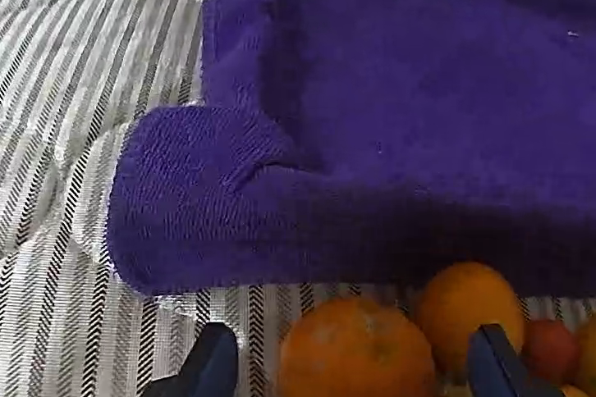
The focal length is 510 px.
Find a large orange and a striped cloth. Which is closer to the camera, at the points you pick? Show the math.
Large orange: pixel (359, 378), depth ≈ 11.4 cm
Striped cloth: pixel (30, 56), depth ≈ 17.8 cm
Comparison: 11.4 < 17.8
Closer: large orange
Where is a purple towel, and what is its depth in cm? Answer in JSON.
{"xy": [418, 100], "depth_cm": 21.5}
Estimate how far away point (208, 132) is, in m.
0.125
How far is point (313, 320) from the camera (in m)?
0.125
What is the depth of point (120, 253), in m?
0.129
